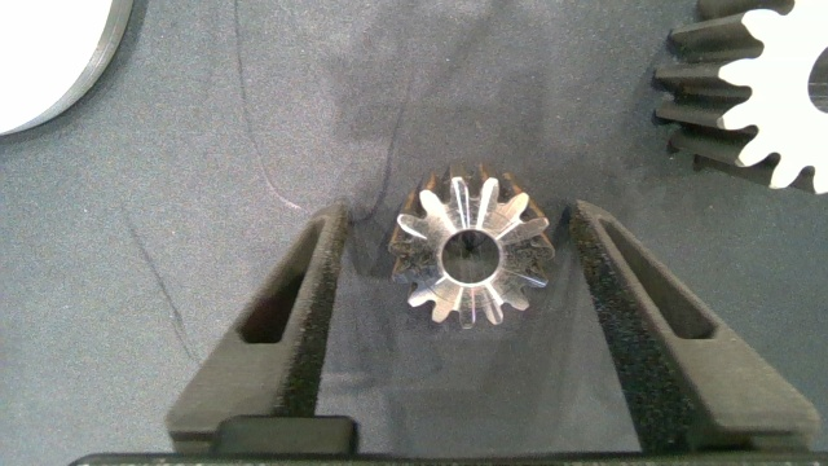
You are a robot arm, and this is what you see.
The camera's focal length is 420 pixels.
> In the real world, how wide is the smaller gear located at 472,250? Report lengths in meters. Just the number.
0.039
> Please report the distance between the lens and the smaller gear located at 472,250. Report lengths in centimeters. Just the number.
10.9
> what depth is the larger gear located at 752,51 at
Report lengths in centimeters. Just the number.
8.5
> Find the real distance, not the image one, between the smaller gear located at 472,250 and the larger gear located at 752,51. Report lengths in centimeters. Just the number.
7.2
